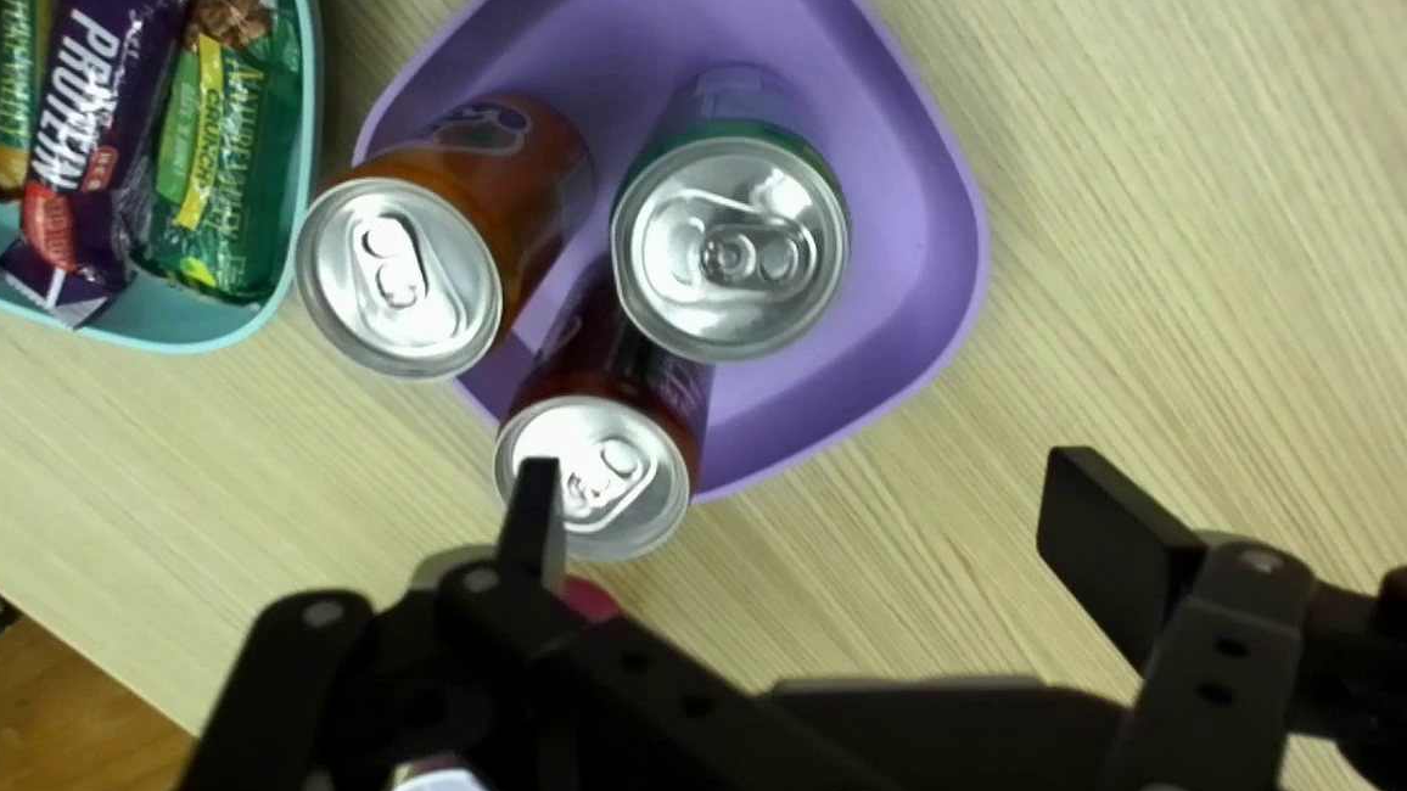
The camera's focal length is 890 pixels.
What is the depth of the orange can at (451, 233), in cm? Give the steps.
Real size ≈ 5.0 cm
Edges: (374, 155), (523, 305)
Size in the image = √((523 − 374)² + (305 − 155)²) = 211 px
Depth = focal length × real size ÷ size in the image = 890 × 5.0 ÷ 211 = 21.1 cm
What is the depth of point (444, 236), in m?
0.21
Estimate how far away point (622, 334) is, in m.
0.25
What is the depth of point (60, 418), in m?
0.40
